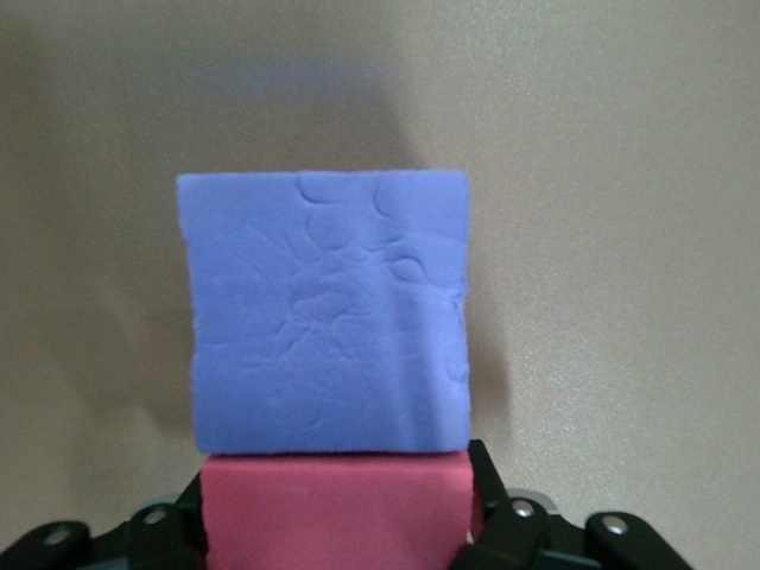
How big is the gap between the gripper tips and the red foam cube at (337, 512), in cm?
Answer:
6.7 cm
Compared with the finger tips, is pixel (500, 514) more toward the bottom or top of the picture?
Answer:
bottom
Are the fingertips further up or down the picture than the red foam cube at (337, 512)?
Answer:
up
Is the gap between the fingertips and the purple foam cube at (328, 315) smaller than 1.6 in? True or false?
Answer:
false
